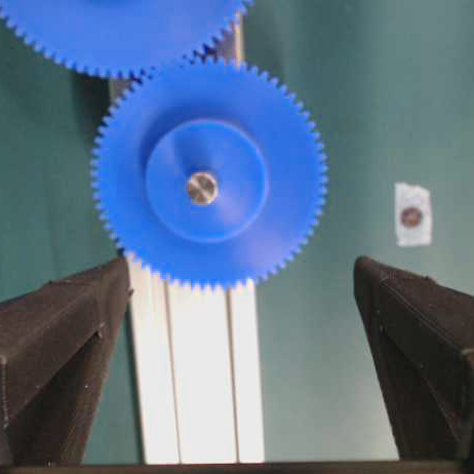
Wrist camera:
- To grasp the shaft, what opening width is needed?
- 1.2 centimeters
